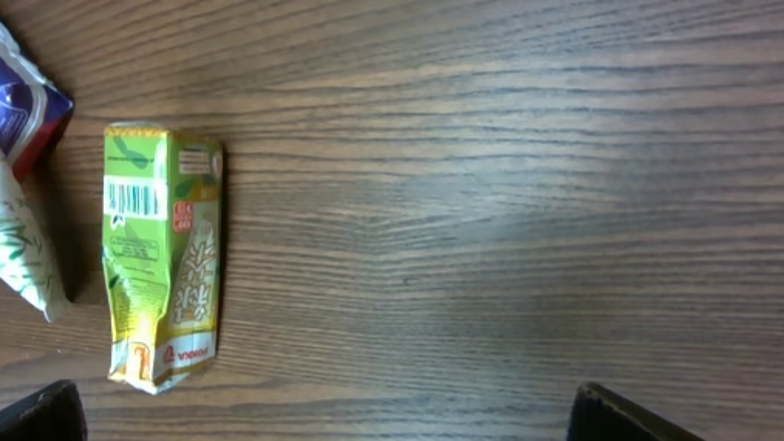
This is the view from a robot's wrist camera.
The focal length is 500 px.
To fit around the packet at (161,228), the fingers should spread 59 mm.
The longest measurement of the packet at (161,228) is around 135 mm.
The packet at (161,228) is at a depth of 242 mm.
